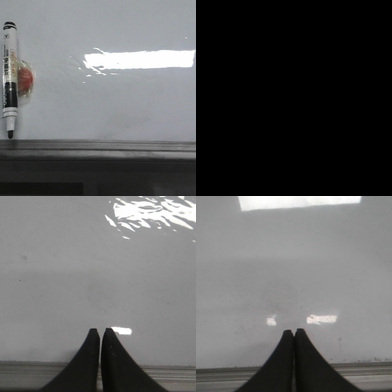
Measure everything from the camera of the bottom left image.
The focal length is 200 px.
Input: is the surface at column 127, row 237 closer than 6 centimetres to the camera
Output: no
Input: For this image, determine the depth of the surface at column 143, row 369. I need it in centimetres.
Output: It's roughly 14.6 centimetres from the lens.
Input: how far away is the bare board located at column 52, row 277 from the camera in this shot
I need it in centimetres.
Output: Approximately 15.5 centimetres.
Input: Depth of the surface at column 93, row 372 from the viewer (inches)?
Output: It's about 2.9 inches away.
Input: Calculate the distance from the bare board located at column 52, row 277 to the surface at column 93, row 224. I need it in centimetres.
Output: I'd say 5.3 centimetres.
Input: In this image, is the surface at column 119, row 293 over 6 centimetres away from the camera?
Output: yes
